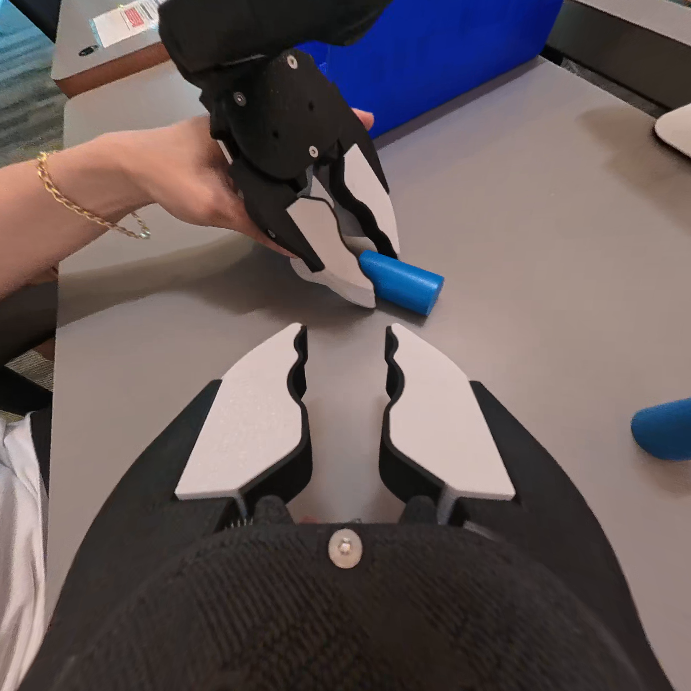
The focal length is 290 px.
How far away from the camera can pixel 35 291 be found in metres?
0.334

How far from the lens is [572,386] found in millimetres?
184

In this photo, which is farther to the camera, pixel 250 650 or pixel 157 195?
pixel 157 195

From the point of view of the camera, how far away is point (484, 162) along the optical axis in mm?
279

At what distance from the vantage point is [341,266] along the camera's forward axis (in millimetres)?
190

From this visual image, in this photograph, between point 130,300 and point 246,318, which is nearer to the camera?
point 246,318

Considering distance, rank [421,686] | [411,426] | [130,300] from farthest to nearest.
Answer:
[130,300] → [411,426] → [421,686]

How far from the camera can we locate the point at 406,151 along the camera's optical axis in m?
0.301

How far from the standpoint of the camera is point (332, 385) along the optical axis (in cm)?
20.6

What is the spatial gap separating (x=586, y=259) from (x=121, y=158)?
326 mm

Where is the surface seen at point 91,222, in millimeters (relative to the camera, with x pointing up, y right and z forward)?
(88, -181, 209)

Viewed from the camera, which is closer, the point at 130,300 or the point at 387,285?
the point at 387,285

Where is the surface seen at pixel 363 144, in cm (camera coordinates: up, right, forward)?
(13.1, 1.2, 19.0)

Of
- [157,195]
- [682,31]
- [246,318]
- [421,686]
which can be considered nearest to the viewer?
[421,686]

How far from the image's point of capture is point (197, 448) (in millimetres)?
72

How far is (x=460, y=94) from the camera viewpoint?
0.327 m

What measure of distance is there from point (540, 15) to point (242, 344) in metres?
0.441

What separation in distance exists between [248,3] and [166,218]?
10.08 inches

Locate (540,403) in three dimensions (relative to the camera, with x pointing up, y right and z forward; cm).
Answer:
(-3.6, 12.2, 18.3)

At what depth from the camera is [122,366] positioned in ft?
0.775

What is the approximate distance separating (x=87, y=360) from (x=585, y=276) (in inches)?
15.62

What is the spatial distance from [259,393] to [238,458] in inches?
0.88

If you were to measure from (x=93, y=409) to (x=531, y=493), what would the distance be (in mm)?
281
